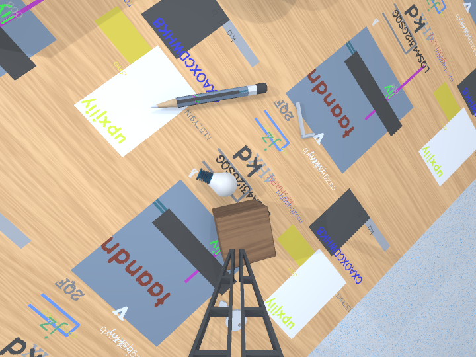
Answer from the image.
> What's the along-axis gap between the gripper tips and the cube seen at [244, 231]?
1.5 inches.
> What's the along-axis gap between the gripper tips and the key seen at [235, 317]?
1.8 inches.
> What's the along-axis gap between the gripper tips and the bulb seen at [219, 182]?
2.9 inches.
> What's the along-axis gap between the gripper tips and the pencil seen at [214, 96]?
4.4 inches.
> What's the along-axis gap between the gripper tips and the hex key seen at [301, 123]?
5.1 inches.
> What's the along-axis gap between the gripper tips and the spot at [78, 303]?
1.1 inches.
